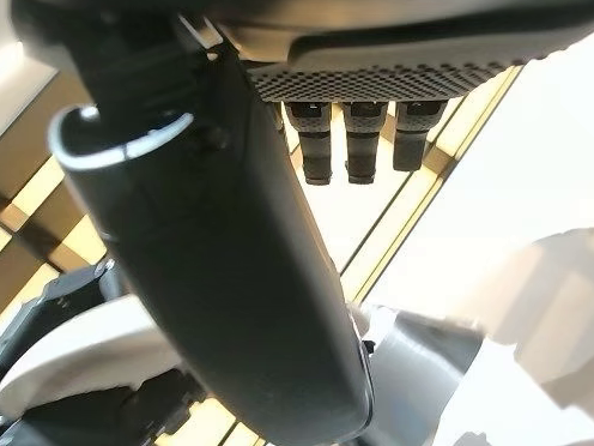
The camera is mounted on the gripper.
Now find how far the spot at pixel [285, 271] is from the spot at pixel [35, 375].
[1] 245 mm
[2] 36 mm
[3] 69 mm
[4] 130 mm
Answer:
4
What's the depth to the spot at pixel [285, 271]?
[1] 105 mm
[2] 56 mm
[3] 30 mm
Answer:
2
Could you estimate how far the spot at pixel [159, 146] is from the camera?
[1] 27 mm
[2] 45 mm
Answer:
2
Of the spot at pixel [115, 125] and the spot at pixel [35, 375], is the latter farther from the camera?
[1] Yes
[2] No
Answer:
1
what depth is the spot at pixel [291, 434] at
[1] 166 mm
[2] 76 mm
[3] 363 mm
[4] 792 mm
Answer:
2
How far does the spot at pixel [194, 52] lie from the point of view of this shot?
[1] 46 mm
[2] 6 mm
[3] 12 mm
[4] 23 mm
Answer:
1
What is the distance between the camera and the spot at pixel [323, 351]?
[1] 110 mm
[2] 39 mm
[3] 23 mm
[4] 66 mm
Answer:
4
